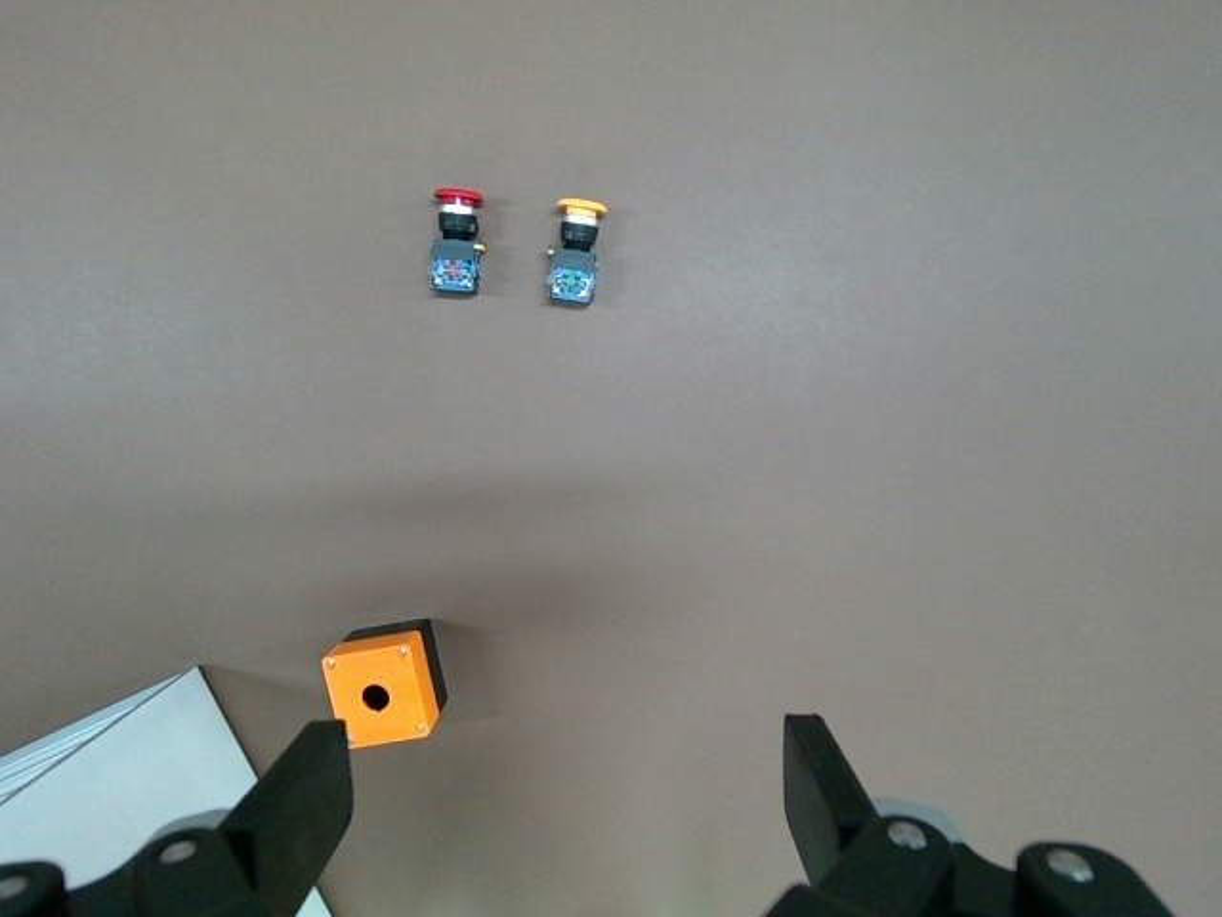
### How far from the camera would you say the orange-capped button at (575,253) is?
569 mm

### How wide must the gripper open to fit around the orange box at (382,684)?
86 mm

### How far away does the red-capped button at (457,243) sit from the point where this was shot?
568 mm

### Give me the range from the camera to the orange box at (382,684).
575 mm

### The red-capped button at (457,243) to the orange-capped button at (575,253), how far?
91 mm

